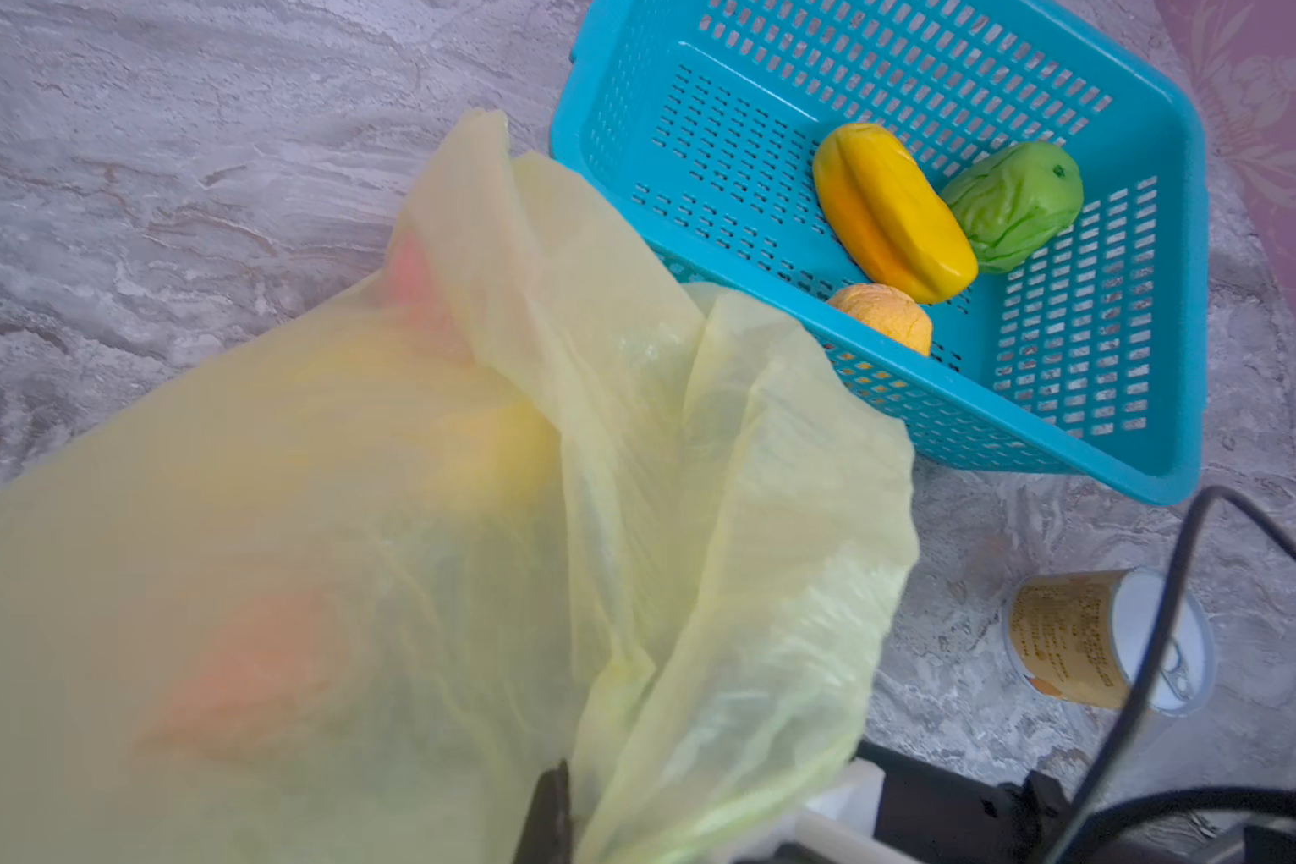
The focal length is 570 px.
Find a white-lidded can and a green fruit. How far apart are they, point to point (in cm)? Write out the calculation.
White-lidded can: pixel (1078, 622), depth ≈ 32.4 cm
Green fruit: pixel (1015, 199), depth ≈ 35.5 cm
Difference across the image ≈ 23.9 cm
Depth difference = 35.5 − 32.4 = 3.1 cm
Straight-line distance = √(difference across the image² + depth difference²) = √(23.9² + 3.1²) = 24.1 cm
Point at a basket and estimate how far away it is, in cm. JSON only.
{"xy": [722, 68], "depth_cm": 39.7}
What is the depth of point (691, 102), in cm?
38.3
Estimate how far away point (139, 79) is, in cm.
30.1
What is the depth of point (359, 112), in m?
0.328
